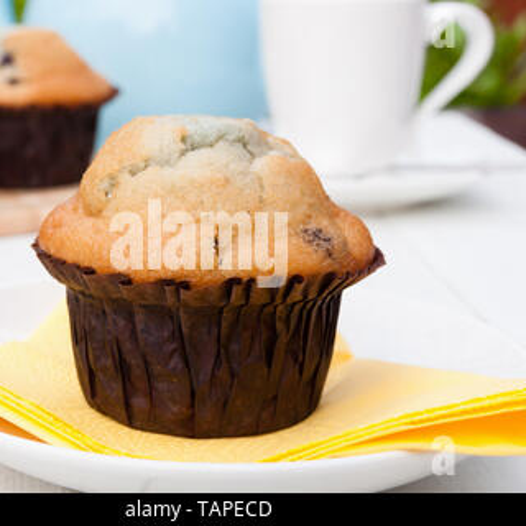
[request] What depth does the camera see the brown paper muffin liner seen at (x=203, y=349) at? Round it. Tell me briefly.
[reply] 36 centimeters or so.
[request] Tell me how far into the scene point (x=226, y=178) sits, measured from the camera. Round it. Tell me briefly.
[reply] Maybe 36 centimeters.
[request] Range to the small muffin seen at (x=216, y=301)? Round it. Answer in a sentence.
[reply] That's 35 centimeters.
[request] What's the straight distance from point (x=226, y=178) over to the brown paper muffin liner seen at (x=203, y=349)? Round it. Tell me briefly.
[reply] Around 4 centimeters.
